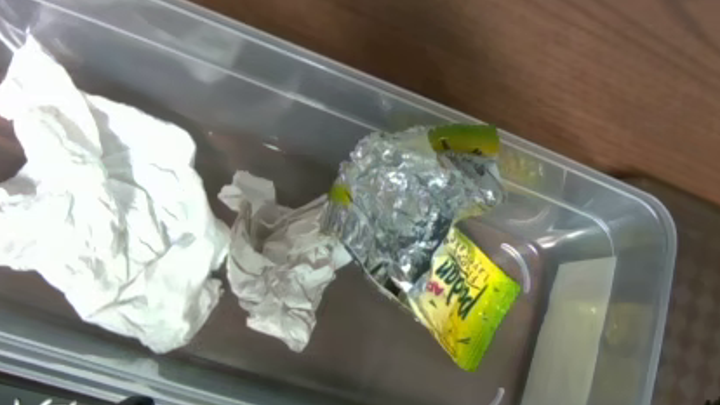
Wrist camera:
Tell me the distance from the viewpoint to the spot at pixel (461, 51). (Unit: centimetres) Close to 34.0 cm.
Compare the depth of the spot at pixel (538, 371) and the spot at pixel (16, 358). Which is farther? The spot at pixel (538, 371), it's more distant.
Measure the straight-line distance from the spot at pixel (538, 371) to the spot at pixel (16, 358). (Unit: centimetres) I get 23.2 cm.
